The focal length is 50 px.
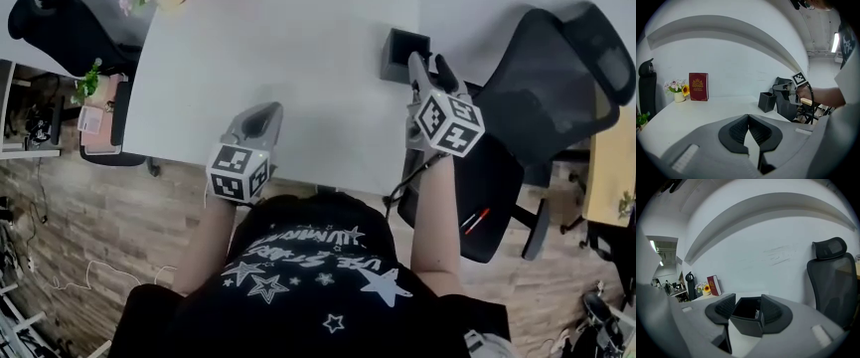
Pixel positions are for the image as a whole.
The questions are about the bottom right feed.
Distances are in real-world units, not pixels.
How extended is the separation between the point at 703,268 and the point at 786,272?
1010mm

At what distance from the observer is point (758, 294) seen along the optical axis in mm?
381

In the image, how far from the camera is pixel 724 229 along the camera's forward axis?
0.474 m

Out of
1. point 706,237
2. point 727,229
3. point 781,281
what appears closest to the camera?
point 781,281

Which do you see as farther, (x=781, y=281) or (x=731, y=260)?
(x=731, y=260)

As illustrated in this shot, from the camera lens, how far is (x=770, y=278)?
384 millimetres

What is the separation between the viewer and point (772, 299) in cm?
6.6

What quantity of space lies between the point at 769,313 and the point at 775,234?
18.27 inches

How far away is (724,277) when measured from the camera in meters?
0.525

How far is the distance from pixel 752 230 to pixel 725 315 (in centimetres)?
51.2

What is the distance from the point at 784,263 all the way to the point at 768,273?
0.451 ft

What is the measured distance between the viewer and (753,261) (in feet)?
1.358

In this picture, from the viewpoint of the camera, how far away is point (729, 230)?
456 mm

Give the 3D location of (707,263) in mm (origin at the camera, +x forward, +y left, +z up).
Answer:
(604, 540, 69)

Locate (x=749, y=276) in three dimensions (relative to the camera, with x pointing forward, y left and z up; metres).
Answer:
(0.437, -0.009, -0.068)

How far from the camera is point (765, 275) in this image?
15.57 inches

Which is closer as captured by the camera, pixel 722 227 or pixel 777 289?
pixel 777 289
